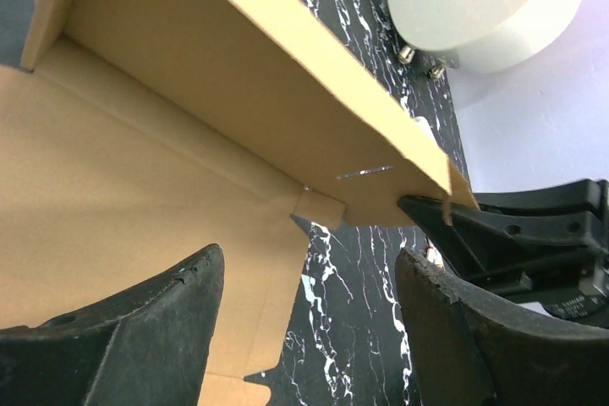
(1) Is the closest approach of the TCP's axis to the plain brown thin-cardboard paper box at <194, 113> within 0.04 metres? (Y/N)
Solution: N
(2) What's the approach distance from the fingertips to the plain brown thin-cardboard paper box at <194, 113> (m)?
Solution: 0.144
